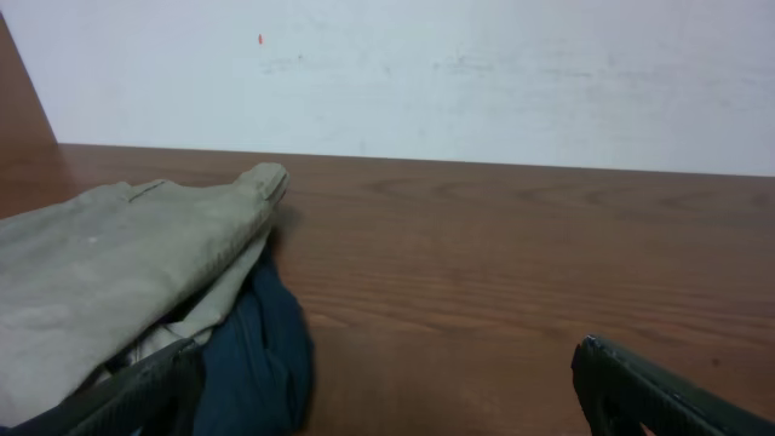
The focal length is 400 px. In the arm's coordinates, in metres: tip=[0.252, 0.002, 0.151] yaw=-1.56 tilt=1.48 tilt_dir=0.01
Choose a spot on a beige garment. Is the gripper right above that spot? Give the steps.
Beige garment: at (109, 254)
Where the gripper would land: below the picture
Gap right in the picture ≈ -0.180 m
Gap up in the picture ≈ 0.142 m
Picture right, in the arm's axes = (cos(yaw), sin(yaw)) = (cos(-1.56), sin(-1.56)) = (0.011, -1.000)
Picture up, in the arm's axes = (-sin(yaw), cos(yaw)) = (1.000, 0.011)
Move = gap right × picture right + gap up × picture up = -0.180 × (0.011, -1.000) + 0.142 × (1.000, 0.011) = (0.140, 0.182) m
Target = tip + move = (0.252, 0.002) + (0.140, 0.182) = (0.392, 0.184) m
Distance to move = √(0.140² + 0.182²) = 0.230 m
Lined up (within 0.02 m)? 0.230 ≥ 0.02, so no
